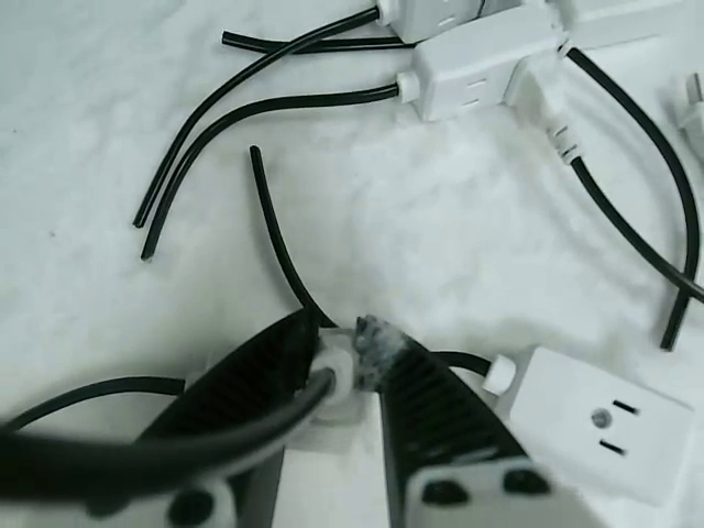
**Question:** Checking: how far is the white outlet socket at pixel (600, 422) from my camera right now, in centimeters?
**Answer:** 14.0 cm.

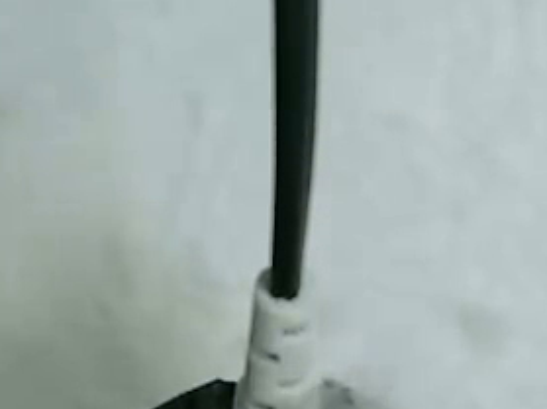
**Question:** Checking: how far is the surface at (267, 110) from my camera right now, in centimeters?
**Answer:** 18.4 cm.

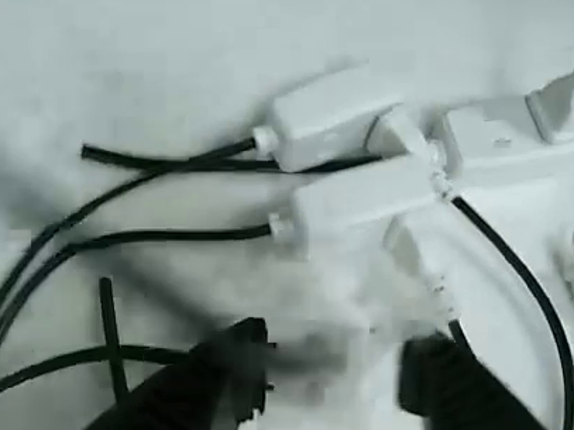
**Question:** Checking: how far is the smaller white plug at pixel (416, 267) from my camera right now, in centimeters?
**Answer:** 21.2 cm.

